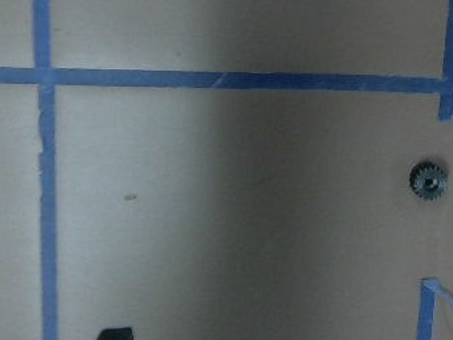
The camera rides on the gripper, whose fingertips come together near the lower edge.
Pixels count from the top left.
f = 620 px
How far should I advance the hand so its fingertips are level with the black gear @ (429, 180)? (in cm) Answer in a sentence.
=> Projected onto the approach axis, the distance from the fingertips to the black gear @ (429, 180) comes to 22.6 cm.
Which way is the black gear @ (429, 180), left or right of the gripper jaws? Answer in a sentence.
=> To reach the black gear @ (429, 180), the hand has to go right.
